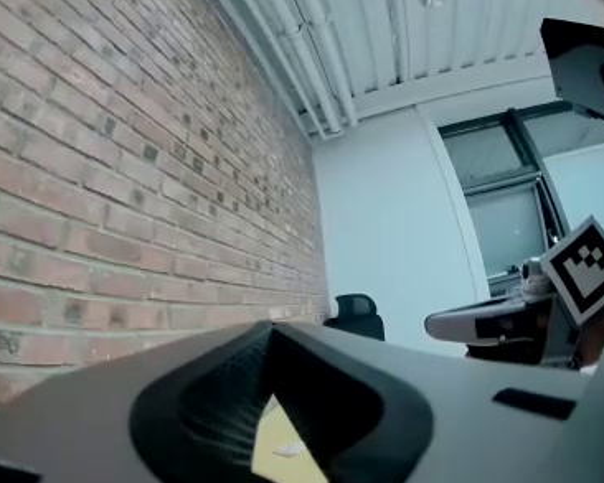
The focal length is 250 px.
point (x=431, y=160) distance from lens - 189.6 centimetres
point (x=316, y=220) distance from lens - 187.7 centimetres
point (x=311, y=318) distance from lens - 142.2 centimetres
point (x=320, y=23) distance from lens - 106.8 centimetres
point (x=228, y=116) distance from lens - 83.5 centimetres
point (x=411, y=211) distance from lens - 186.9 centimetres
